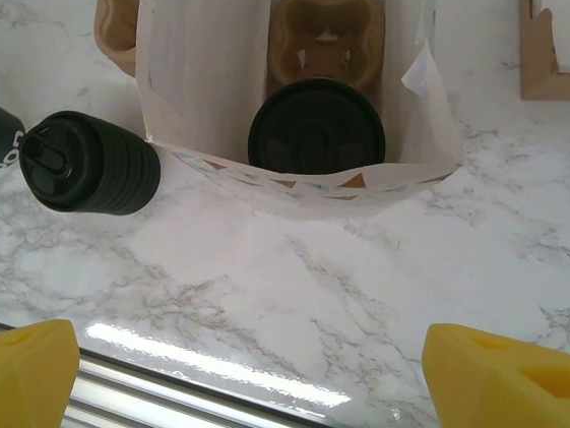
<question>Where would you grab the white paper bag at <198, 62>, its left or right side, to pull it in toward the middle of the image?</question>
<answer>Right.</answer>
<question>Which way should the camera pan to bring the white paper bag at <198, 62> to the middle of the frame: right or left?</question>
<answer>Left.</answer>
